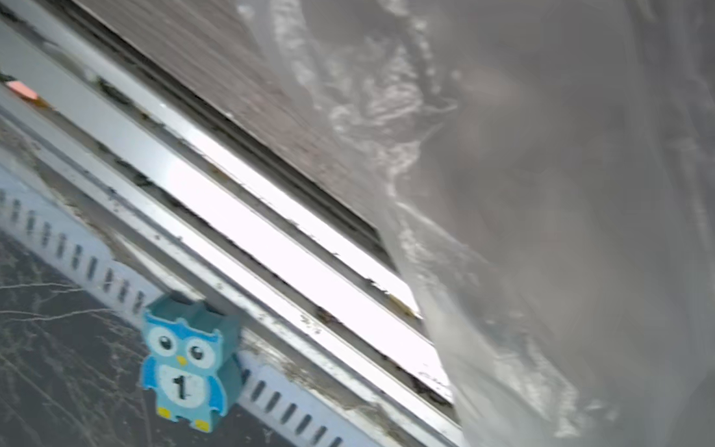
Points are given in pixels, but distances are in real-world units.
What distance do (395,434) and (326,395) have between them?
0.044m

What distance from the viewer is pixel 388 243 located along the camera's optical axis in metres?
0.209

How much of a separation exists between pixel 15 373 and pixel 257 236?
222 mm

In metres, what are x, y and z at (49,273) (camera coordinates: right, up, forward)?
(-0.189, -0.030, 0.273)

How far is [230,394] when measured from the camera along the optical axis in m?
0.245

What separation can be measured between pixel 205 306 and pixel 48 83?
13.4 cm

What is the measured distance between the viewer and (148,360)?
9.63 inches

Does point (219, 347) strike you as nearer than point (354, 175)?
No

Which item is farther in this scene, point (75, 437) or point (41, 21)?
point (75, 437)

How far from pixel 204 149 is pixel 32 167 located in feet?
0.359

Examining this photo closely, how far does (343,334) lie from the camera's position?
9.23 inches

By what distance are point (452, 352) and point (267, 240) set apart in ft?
0.359

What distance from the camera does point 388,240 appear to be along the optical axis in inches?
8.20

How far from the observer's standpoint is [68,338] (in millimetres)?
284

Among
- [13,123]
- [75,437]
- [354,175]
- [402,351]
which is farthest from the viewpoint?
[75,437]

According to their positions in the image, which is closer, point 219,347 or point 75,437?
point 219,347

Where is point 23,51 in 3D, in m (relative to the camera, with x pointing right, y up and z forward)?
(-0.170, 0.080, 0.239)

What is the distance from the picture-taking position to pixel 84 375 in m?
0.289

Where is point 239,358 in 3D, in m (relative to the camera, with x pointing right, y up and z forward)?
(-0.069, -0.075, 0.252)

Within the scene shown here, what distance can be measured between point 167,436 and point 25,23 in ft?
0.775

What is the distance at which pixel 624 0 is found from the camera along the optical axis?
0.164 meters

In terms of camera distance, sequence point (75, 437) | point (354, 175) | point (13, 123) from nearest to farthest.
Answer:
point (354, 175) → point (13, 123) → point (75, 437)

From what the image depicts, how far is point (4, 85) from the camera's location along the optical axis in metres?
0.251
